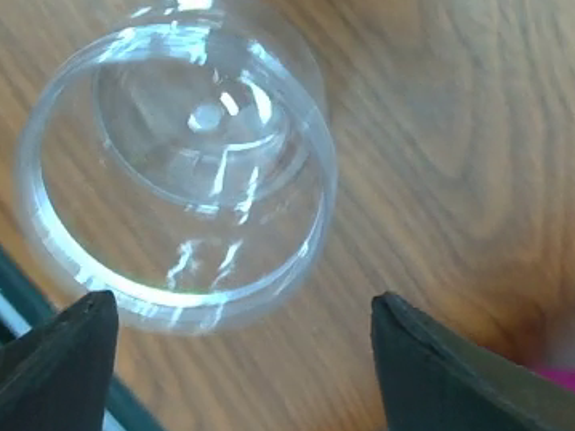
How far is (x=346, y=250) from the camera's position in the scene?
0.239 metres

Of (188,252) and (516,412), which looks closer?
(516,412)

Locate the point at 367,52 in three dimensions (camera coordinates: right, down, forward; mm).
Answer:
(24, -51, 199)

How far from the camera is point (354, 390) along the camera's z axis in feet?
0.920

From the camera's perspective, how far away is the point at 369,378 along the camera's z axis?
0.276 meters

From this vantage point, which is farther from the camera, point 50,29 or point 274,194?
point 274,194

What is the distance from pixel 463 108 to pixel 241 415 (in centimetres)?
17.4

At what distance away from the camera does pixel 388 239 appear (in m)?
0.236

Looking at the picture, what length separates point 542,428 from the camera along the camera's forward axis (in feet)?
0.231

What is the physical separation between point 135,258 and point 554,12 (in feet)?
0.555

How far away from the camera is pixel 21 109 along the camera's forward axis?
0.705ft

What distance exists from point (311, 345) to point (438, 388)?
170mm

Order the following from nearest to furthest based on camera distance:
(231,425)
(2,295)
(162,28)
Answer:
(162,28)
(2,295)
(231,425)

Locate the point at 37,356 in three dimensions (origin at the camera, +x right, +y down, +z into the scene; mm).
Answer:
(-41, 23, 99)

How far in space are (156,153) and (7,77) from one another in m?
0.056

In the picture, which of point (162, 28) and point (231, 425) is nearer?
point (162, 28)

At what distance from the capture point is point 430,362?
10.4cm

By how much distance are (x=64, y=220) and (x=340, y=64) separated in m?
0.120

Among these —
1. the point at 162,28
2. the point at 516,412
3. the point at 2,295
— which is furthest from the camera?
the point at 2,295

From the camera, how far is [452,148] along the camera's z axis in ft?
0.703

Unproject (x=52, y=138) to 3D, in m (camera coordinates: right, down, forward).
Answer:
(-0.084, -0.027, 0.220)

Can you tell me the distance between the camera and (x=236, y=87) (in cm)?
20.7
